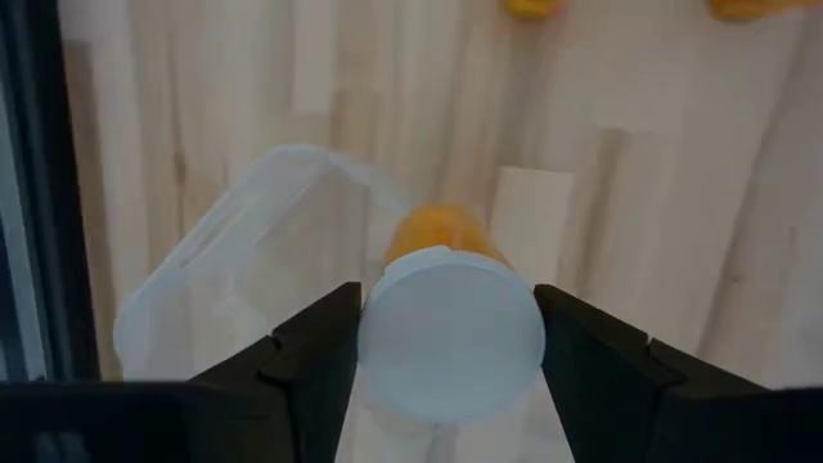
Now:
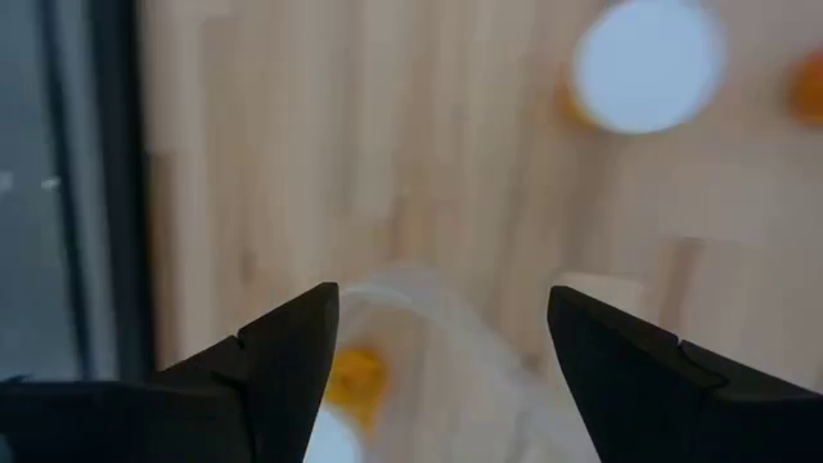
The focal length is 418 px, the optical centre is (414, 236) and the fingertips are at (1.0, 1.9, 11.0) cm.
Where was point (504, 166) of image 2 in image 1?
[444, 56]
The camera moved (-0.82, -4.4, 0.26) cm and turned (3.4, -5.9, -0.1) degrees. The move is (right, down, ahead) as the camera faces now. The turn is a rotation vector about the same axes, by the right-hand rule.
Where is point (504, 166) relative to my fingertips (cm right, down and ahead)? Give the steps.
In image 1: (444, 56)
Lens distortion: small
With the camera's turn undone = (444, 56) rotated by (-3.4, 5.9, 0.1) degrees = (487, 83)
Shift in y = 83 - 166 = -83 px
Pixels from centre = 83 - 236 = -153 px
Depth = (focal length * move down - pixels from centre * move ahead) / shift = (418 * (-4.4) - (-153) * 0.26) / (-83) = (-1839.2 - (-39.78)) / (-83) = -1799.42 / (-83) = 21.7 cm
Right of the camera = (x - centre x) * depth / focal length = (504 - 414) * 21.7 / 418 = 4.7 cm
Down from the camera = (y - centre y) * depth / focal length = (166 - 236) * 21.7 / 418 = -3.6 cm
Offset = (right, down, depth) - fingertips = (4.7, -3.6, 21.7) - (1.0, 1.9, 11.0) = (3.7, -5.5, 10.7) cm
Between the fingers? no
